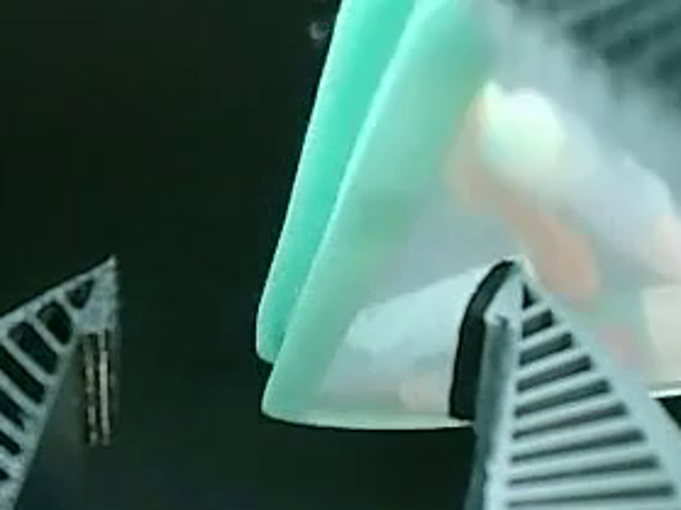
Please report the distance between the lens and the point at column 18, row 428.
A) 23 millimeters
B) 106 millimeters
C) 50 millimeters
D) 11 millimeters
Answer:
B)
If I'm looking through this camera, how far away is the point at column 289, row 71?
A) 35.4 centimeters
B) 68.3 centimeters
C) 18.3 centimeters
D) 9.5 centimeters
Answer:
A)
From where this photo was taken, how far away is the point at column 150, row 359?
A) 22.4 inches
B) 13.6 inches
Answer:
B)
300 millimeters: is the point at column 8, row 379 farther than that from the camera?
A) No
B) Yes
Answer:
A)
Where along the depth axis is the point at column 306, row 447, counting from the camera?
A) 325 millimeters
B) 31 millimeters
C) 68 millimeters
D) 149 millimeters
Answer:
A)
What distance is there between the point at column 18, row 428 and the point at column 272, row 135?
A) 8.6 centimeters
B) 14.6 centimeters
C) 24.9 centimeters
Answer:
C)
